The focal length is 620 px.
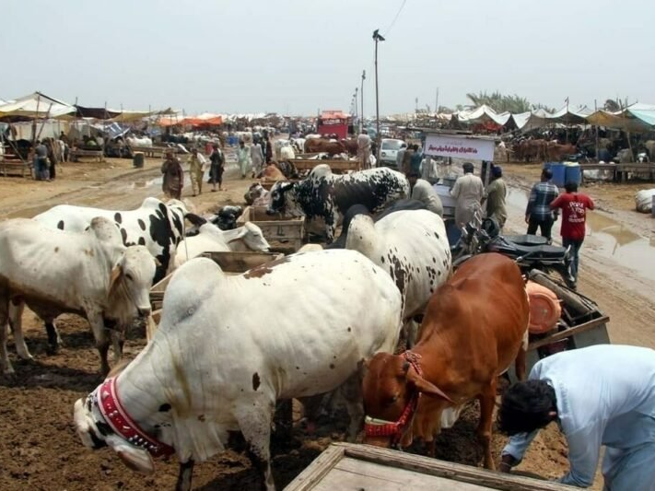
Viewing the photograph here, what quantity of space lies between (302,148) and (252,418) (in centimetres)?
3085

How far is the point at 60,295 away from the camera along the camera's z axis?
253 inches

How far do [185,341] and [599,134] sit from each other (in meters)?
39.2

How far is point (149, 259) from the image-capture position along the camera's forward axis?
5966 millimetres

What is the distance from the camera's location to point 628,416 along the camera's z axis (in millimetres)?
3182

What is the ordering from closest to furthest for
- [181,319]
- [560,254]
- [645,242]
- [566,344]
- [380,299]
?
[181,319] < [380,299] < [566,344] < [560,254] < [645,242]

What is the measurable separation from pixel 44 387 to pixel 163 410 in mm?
3210

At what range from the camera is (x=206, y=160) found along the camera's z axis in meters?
36.4

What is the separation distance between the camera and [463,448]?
5.09m

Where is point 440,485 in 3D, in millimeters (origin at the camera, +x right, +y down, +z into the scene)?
(415, 880, 2270)

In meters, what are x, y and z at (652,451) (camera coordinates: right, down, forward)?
(1.65, 1.04, 3.13)

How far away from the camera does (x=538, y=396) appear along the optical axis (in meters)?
2.98

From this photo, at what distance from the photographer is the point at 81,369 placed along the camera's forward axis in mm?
6835

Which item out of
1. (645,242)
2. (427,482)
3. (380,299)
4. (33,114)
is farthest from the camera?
(33,114)

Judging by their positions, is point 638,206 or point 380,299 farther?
point 638,206

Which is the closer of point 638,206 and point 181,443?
point 181,443

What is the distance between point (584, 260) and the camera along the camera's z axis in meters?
12.6

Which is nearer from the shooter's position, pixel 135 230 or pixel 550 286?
pixel 550 286

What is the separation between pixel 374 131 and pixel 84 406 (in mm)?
60909

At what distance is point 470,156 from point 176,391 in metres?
9.13

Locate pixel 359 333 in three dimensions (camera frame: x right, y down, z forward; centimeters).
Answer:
(22, 59, 419)

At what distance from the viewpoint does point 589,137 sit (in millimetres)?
38438

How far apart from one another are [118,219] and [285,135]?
61727 mm
